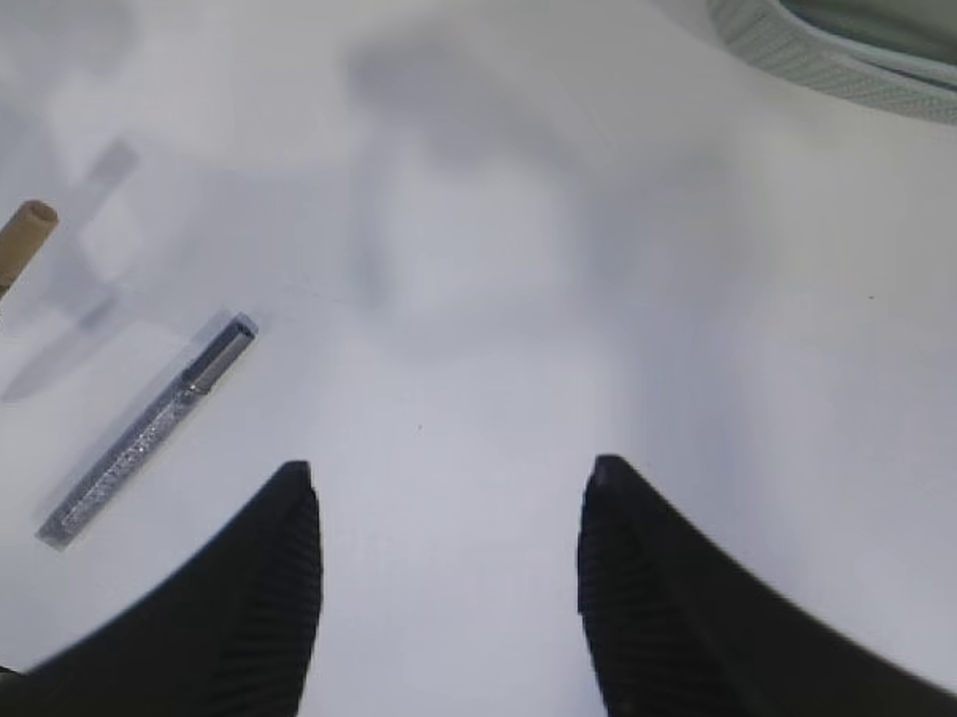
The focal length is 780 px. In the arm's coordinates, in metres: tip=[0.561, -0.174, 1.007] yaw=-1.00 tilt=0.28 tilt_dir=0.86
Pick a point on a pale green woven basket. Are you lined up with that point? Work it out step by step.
Pale green woven basket: at (830, 49)
Where the gripper would land: (476, 297)
Offset right in the picture ≈ 0.106 m
Offset up in the picture ≈ 0.085 m
Picture right, in the arm's axes = (cos(yaw), sin(yaw)) = (cos(-1.00), sin(-1.00)) = (0.540, -0.841)
Picture up, in the arm's axes = (-sin(yaw), cos(yaw)) = (0.841, 0.540)
Move = offset right · picture right + offset up · picture up = 0.106 · (0.540, -0.841) + 0.085 · (0.841, 0.540) = (0.129, -0.043) m
New position = tip + move = (0.561, -0.174) + (0.129, -0.043) = (0.690, -0.217) m
Length of the move = √(0.129² + (-0.043)²) = 0.136 m
Lined up (within 0.02 m)? 0.136 ≥ 0.02, so no
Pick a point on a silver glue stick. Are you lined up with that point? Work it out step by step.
Silver glue stick: at (149, 430)
Where the gripper would land: (476, 297)
Offset right in the picture ≈ -0.139 m
Offset up in the picture ≈ -0.056 m
Picture right, in the arm's axes = (cos(yaw), sin(yaw)) = (cos(-1.00), sin(-1.00)) = (0.540, -0.841)
Picture up, in the arm's axes = (-sin(yaw), cos(yaw)) = (0.841, 0.540)
Move = offset right · picture right + offset up · picture up = -0.139 · (0.540, -0.841) + (-0.056) · (0.841, 0.540) = (-0.122, 0.087) m
New position = tip + move = (0.561, -0.174) + (-0.122, 0.087) = (0.439, -0.087) m
Length of the move = √((-0.122)² + 0.087²) = 0.150 m
Lined up (within 0.02 m)? 0.150 ≥ 0.02, so no
